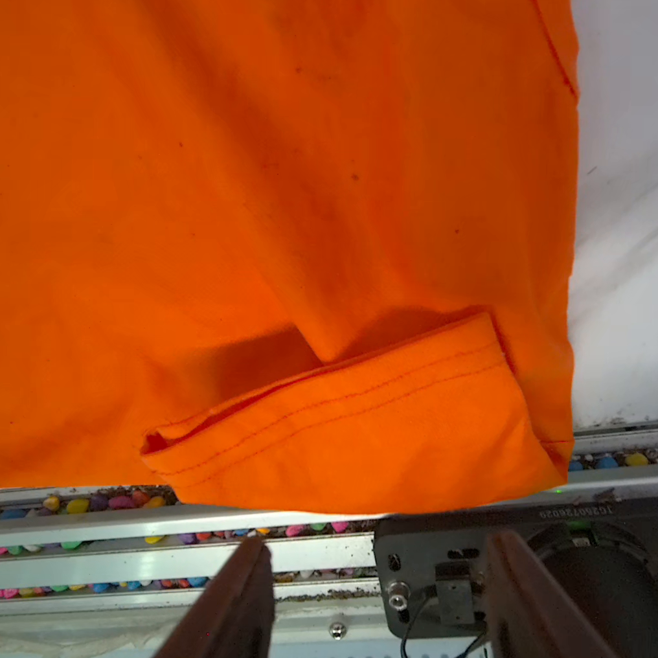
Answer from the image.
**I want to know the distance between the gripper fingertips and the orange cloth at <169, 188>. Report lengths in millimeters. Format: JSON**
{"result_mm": 151}

